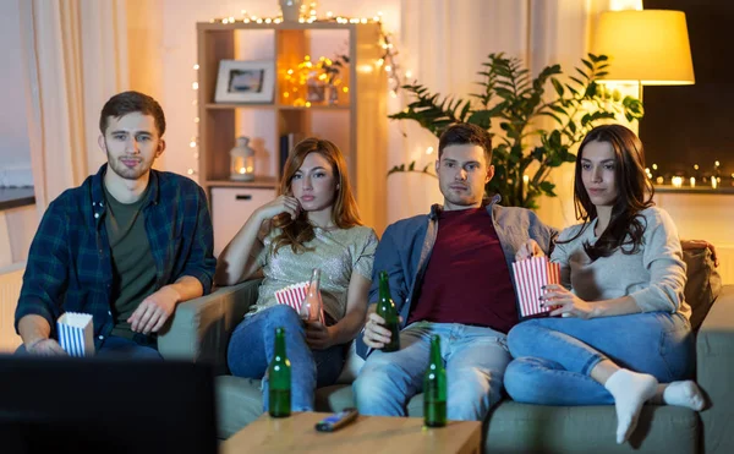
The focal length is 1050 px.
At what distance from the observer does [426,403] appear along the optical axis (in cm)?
223

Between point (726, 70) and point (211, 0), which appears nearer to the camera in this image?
point (726, 70)

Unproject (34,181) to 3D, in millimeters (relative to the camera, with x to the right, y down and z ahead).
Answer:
(-1384, -189, 4371)

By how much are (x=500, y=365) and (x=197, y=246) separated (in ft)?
3.31

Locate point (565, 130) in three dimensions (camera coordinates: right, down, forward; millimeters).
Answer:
(842, -409, 4441)

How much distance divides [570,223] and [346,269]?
6.18 feet

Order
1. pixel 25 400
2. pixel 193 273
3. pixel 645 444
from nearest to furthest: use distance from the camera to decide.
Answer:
pixel 25 400, pixel 645 444, pixel 193 273

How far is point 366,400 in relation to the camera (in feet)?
8.94

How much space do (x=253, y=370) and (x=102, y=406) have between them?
6.15 feet

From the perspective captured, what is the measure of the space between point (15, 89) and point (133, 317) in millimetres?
2353

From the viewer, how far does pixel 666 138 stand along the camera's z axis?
4.71 meters

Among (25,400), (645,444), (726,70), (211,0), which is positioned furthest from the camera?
(211,0)

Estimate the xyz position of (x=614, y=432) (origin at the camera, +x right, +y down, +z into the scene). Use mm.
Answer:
(617, 512, 2611)

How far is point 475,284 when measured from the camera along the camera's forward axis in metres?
3.06

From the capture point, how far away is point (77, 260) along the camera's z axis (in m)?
3.06

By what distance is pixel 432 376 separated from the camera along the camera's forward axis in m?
2.25

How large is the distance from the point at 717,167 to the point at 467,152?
76.1 inches

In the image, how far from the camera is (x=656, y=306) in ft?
9.14

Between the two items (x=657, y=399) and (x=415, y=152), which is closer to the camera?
(x=657, y=399)

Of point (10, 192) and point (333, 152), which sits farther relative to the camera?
point (10, 192)

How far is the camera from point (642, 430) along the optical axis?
2.61 m

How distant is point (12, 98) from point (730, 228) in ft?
10.9

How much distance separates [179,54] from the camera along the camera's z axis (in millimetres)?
5711
